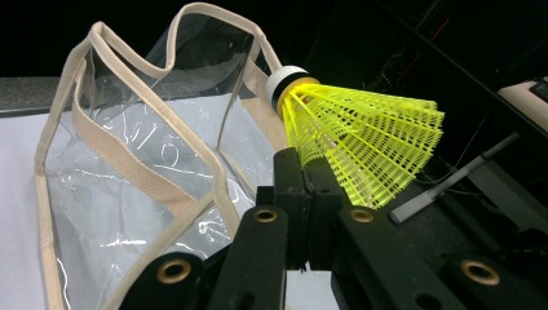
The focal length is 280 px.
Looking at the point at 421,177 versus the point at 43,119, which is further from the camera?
the point at 421,177

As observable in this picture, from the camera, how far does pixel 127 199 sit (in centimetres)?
33.5

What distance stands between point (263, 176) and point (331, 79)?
1.256m

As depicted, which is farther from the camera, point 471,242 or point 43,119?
point 471,242

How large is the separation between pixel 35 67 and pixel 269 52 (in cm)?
122.9

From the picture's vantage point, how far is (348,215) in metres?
0.072

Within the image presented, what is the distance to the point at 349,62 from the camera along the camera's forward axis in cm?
151.8

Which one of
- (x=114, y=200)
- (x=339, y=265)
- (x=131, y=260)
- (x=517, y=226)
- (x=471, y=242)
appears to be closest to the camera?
(x=339, y=265)

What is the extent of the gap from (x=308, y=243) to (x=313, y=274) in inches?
12.27

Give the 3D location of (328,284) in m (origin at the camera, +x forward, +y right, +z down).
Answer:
(0.359, 0.071, 0.167)

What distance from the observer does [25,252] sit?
27.2 centimetres

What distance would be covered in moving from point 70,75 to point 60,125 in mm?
97

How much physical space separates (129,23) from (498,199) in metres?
1.749

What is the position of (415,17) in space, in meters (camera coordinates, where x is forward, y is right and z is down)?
(1.527, 0.777, -0.751)

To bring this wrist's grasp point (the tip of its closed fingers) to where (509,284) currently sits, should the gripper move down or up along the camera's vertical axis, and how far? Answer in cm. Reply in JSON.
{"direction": "down", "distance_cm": 1.8}

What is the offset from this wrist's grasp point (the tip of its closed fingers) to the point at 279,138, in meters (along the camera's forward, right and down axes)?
(0.391, 0.002, -0.034)

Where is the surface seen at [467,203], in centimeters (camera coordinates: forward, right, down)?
(163.2, 113.3, 28.7)

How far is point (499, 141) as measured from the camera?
4.024 ft

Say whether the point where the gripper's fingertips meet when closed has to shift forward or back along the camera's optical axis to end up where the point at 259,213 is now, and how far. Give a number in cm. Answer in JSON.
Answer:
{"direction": "back", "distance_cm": 4.0}

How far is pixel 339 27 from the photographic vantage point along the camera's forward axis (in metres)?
1.327

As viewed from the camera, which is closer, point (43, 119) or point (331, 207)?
point (331, 207)

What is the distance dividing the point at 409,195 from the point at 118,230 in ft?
4.898

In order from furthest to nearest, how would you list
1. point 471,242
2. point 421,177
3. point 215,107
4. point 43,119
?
point 421,177 > point 471,242 > point 215,107 > point 43,119

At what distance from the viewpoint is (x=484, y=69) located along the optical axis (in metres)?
1.176

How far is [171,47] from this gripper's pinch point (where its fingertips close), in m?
0.197

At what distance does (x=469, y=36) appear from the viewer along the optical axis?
127.5 cm

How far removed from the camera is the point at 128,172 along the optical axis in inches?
8.25
